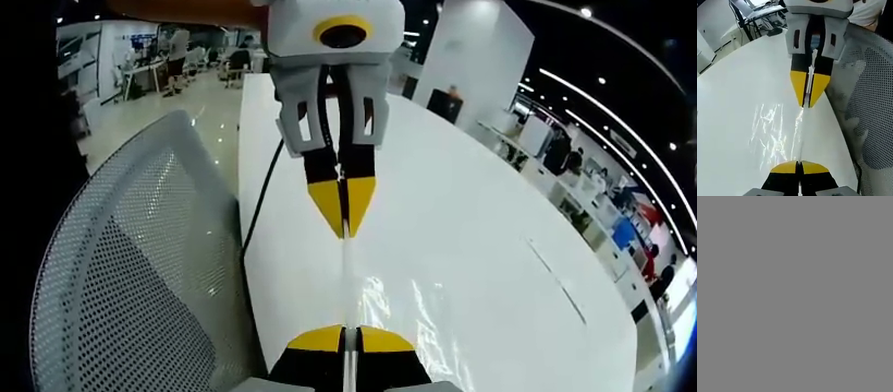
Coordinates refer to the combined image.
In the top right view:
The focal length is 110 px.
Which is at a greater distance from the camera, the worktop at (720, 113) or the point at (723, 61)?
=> The point at (723, 61).
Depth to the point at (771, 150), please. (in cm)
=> About 23.6cm.
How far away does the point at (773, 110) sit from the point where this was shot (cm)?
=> About 29.8cm.
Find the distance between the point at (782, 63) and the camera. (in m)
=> About 0.406m.
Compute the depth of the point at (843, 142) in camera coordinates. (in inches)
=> About 8.1in.
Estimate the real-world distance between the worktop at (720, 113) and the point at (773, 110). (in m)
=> About 0.230m.
